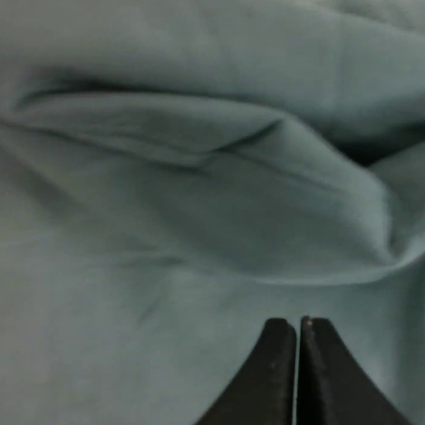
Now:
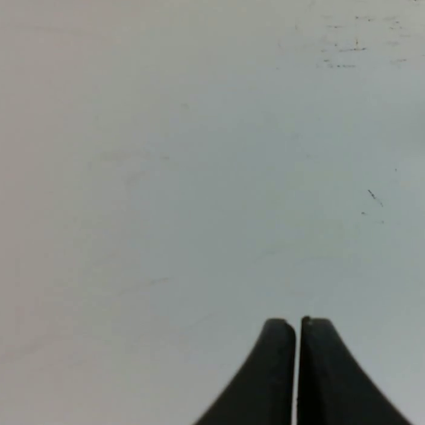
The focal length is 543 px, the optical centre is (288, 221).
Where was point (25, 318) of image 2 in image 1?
out of view
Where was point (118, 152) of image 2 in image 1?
out of view
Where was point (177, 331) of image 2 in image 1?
out of view
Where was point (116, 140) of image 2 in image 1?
out of view
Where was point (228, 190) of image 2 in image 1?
out of view
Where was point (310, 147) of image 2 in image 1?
out of view
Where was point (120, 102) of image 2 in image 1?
out of view
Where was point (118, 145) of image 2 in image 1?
out of view
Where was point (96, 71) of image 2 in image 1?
out of view
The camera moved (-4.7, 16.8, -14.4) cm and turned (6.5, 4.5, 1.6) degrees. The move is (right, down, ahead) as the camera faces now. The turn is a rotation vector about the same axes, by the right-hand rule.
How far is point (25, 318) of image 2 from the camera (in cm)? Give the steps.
Same point in image 1: out of view, so can't triangulate
Depth by eye ≈ 29.2 cm
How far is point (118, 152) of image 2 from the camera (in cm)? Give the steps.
Same point in image 1: out of view, so can't triangulate
Depth by eye ≈ 30.2 cm
